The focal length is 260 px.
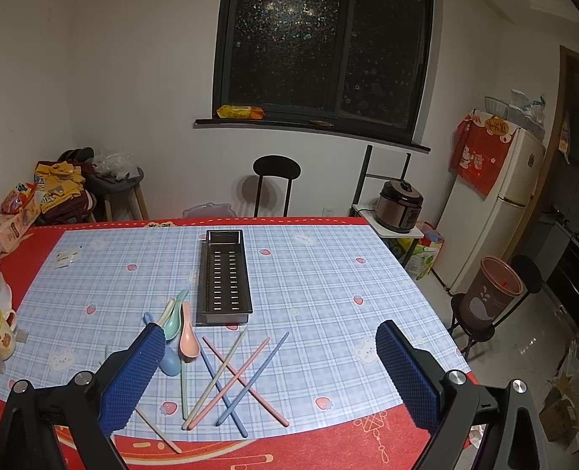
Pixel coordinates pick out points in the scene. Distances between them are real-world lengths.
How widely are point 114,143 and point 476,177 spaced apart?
2347mm

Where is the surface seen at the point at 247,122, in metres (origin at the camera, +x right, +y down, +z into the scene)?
(-0.220, -0.617, 1.317)

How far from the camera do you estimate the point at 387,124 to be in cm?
168.2

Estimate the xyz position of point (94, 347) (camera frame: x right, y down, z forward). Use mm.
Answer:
(-376, 217, 365)

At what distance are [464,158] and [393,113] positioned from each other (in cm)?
63.4

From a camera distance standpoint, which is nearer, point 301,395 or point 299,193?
point 301,395

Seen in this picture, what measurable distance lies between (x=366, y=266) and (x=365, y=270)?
0.071ft

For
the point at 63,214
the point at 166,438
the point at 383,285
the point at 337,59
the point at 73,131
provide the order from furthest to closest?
the point at 337,59 > the point at 73,131 > the point at 63,214 > the point at 383,285 > the point at 166,438

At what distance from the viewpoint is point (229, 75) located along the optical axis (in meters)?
1.242

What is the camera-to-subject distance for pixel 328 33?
122.1 centimetres

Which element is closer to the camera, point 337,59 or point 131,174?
point 131,174

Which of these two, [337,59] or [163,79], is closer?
[163,79]

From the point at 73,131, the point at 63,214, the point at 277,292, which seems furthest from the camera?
the point at 73,131

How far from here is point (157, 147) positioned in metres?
1.269

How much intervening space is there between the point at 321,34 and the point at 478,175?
54.84 inches

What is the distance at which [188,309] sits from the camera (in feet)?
1.576

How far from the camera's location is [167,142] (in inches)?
50.20

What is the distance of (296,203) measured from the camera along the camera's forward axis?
1.716m

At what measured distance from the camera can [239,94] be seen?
52.33 inches

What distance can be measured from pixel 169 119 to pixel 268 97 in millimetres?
584

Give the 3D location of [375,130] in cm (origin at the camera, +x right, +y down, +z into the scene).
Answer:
(60.4, -72.2, 163.8)

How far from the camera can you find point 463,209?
1.658 meters

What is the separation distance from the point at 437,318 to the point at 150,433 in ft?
2.192
